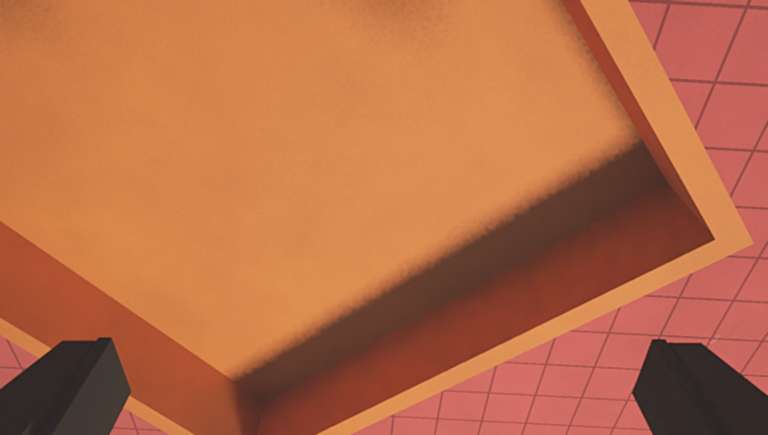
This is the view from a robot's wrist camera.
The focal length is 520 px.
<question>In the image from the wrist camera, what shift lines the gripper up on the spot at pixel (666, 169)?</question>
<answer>right: 8 cm, up: 0 cm</answer>
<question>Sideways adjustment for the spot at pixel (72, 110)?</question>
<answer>left: 9 cm</answer>
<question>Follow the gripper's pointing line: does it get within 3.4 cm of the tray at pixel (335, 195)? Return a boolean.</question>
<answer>true</answer>
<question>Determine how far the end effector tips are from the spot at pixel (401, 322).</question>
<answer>11 cm</answer>
